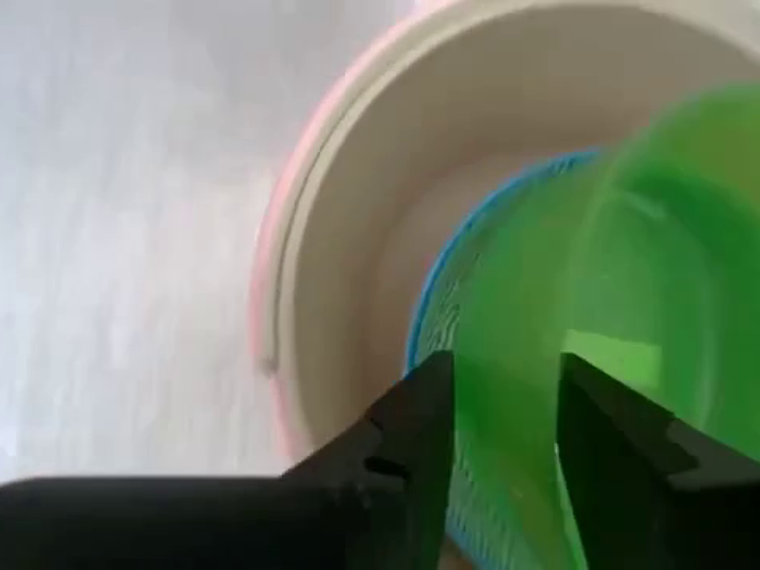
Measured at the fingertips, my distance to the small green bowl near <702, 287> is 7.5 centimeters.
